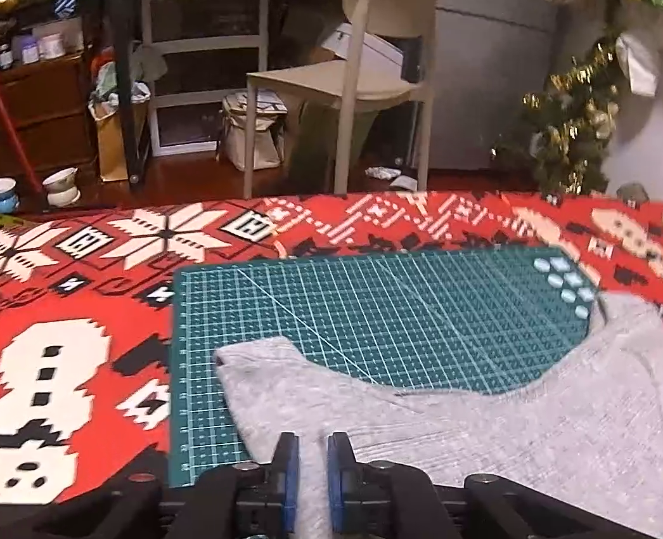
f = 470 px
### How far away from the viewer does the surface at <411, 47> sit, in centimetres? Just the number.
145.7

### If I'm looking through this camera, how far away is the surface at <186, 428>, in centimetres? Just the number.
19.7

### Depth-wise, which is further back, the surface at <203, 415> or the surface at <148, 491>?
surface at <203, 415>

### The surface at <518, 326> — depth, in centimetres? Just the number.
27.6

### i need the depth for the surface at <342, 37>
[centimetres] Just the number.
143.1

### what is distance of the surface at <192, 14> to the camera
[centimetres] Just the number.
150.0

